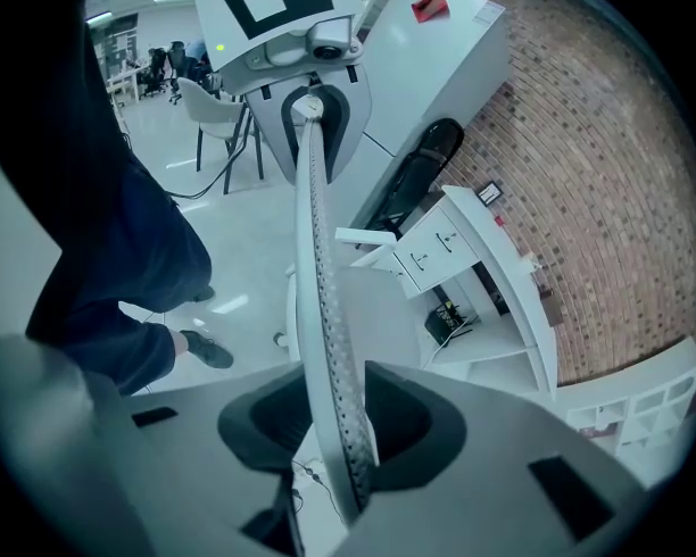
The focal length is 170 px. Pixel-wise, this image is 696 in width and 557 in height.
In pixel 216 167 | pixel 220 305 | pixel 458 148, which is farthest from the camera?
pixel 216 167

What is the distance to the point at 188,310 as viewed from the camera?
0.642 metres

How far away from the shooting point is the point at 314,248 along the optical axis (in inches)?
3.48

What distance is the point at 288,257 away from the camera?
0.983 m

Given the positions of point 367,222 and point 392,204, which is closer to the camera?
point 392,204

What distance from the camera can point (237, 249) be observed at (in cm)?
87.1

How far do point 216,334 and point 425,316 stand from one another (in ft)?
4.409

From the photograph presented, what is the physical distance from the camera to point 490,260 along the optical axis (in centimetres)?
60.4

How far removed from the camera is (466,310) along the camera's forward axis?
120.6 cm

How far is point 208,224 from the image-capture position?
0.850 metres

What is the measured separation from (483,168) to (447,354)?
49.05 inches

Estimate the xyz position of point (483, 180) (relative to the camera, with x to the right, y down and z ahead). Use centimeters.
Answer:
(86.8, -62.4, 84.1)

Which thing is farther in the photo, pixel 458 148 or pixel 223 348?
pixel 458 148

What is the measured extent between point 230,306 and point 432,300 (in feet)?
4.645

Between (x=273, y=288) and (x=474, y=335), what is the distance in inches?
52.82

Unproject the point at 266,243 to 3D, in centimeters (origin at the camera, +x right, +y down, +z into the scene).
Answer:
(-49.0, -21.1, 96.3)

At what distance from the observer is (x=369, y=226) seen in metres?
1.072

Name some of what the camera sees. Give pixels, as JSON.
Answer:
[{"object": "backrest", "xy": [213, 109]}]
